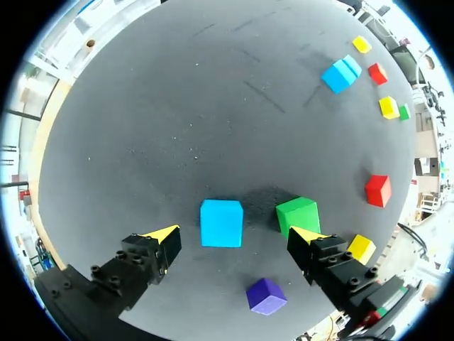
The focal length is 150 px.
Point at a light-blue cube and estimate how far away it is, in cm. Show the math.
Position in the image: (221, 216)
Endpoints: (201, 223), (242, 223)
Size in the image = 242 - 201 = 41 px
True size ≈ 2.9 cm
Distance = focal length * true size / size in the image = 150 * 2.9 / 41 = 10.6 cm
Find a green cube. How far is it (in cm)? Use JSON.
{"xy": [299, 212], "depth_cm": 10.6}
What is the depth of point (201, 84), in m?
0.128
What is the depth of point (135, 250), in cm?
5.8
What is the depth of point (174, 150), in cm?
12.7
